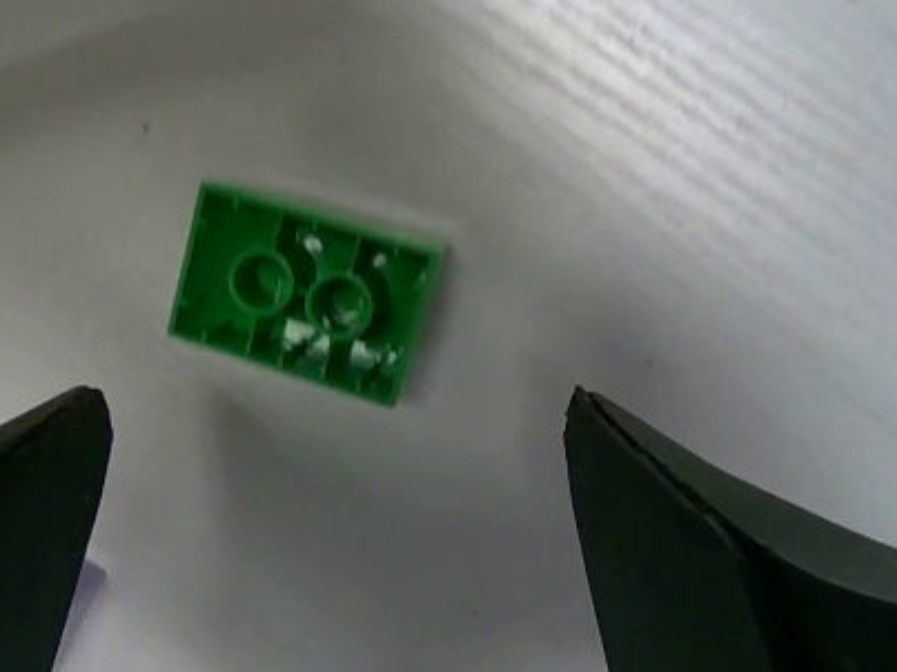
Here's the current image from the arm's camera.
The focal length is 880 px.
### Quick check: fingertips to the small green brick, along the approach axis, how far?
2.9cm

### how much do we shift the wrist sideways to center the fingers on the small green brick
Left 0.7cm

